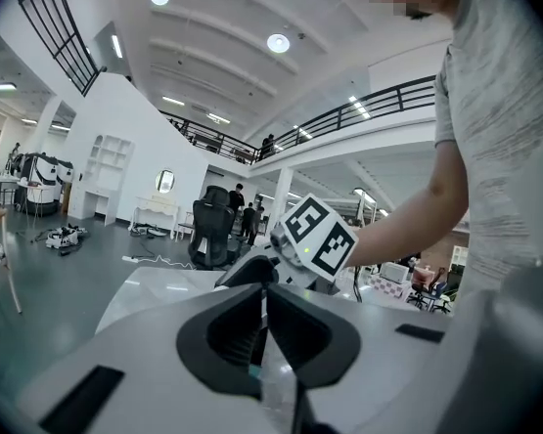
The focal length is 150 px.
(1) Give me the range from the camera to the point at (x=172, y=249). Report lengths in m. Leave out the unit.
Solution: 2.363
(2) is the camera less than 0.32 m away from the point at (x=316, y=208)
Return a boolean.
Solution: true
